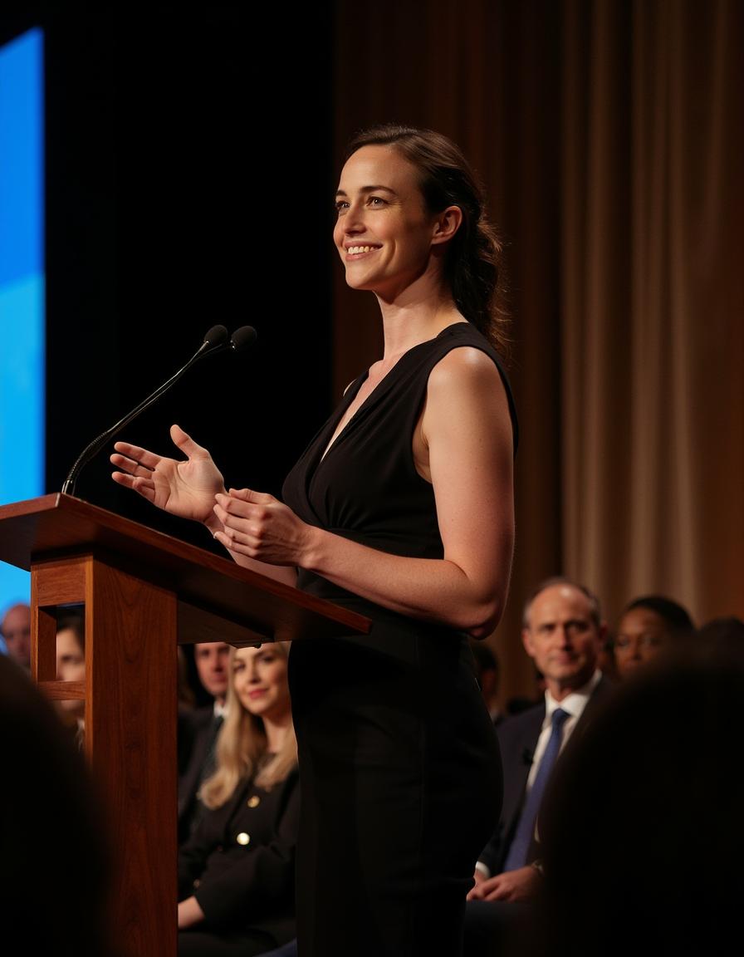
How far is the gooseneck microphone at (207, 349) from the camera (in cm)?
382.0
